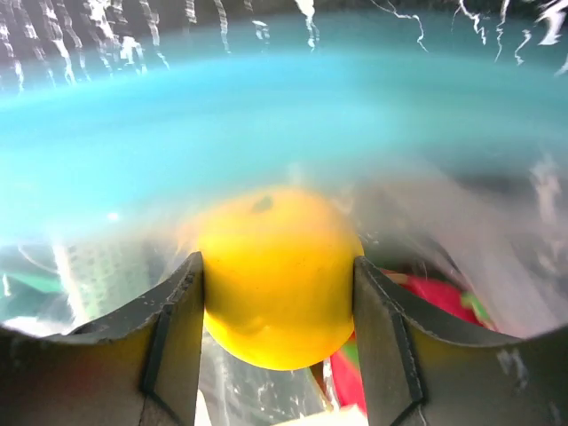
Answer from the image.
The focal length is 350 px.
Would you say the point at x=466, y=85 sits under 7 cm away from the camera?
no
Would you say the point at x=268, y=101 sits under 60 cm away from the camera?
yes
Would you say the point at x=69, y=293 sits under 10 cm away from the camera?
no
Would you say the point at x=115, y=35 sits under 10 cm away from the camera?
no
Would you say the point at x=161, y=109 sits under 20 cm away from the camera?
no
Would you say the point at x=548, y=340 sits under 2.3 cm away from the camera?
no
